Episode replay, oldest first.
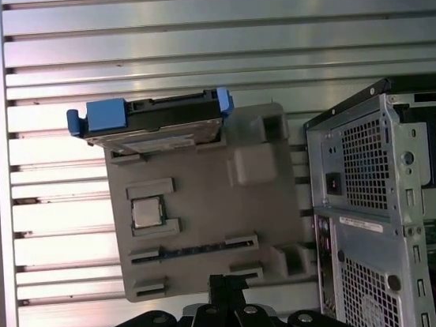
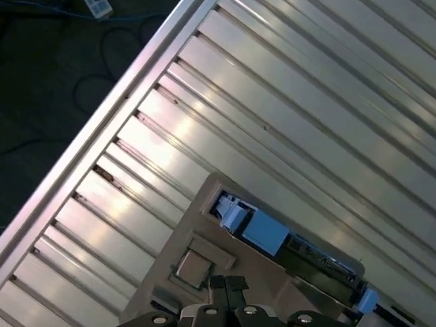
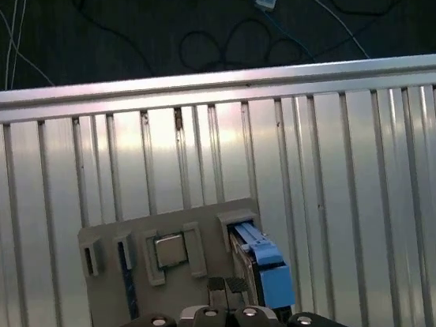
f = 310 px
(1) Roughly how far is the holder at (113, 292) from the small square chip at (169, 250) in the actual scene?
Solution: 0.08 m
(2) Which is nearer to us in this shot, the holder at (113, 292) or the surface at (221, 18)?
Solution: the holder at (113, 292)
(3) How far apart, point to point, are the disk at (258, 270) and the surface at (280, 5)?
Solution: 1.28 m
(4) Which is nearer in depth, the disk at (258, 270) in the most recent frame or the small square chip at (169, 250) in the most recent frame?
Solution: the disk
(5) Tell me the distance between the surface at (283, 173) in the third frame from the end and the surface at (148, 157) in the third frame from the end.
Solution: 0.16 m
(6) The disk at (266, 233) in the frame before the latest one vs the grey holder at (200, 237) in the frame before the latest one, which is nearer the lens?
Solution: the disk
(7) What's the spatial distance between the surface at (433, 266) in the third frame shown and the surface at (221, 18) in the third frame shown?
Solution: 1.12 m
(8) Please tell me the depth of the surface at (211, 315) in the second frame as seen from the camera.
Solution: 0.11 m
